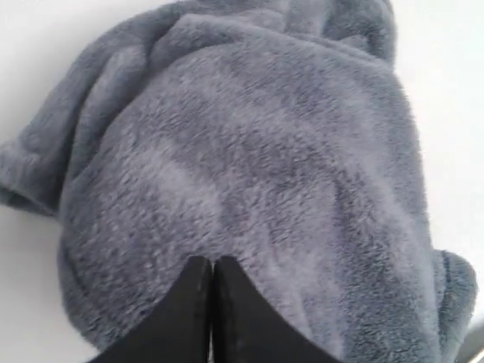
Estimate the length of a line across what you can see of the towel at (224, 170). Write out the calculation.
Physical size ≈ 22.5 cm
Opposite edges: (24, 129), (426, 212)
Size in the image = √((426 - 24)² + (212 - 129)²) = 410 px
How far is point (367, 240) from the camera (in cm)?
20.5
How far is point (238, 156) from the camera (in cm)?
19.1
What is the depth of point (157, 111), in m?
0.20
